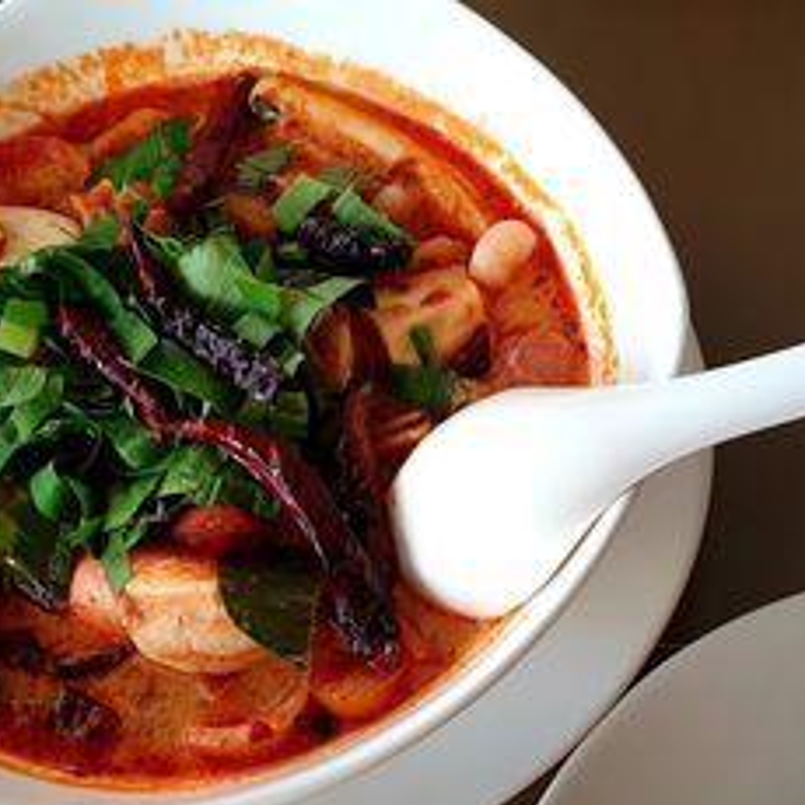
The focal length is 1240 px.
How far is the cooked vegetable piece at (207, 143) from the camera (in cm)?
34.7
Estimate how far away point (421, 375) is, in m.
0.32
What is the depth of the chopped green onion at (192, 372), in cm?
29.5
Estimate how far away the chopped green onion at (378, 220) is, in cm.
33.3
